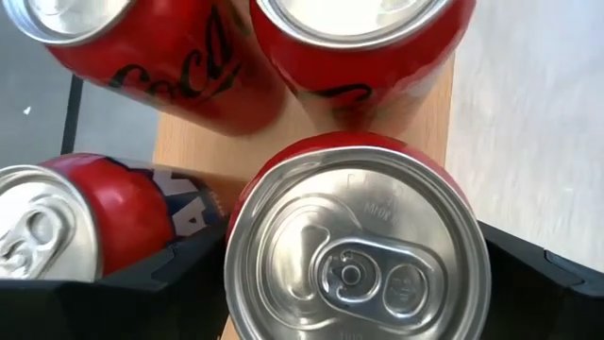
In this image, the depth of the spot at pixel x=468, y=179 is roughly 31.0 centimeters.
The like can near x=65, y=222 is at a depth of 7.9 centimeters.
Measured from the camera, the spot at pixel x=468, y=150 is 31.2 centimeters away.
